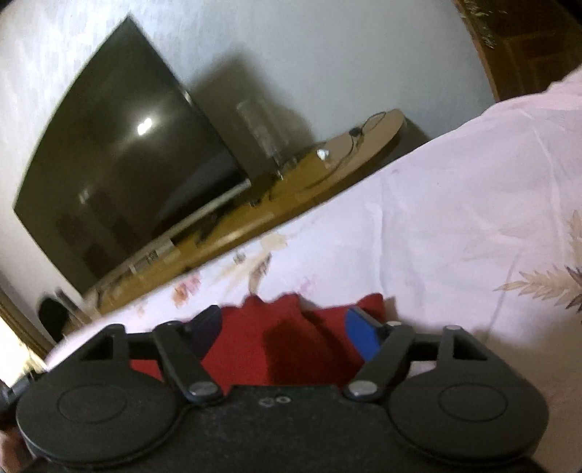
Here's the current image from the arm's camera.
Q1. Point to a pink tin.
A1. Pink tin not visible.

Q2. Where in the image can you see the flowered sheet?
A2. (473, 218)

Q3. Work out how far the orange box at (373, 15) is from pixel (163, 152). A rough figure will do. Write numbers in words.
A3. No orange box visible.

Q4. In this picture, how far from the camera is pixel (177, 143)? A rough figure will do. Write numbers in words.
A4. Twenty-eight inches.

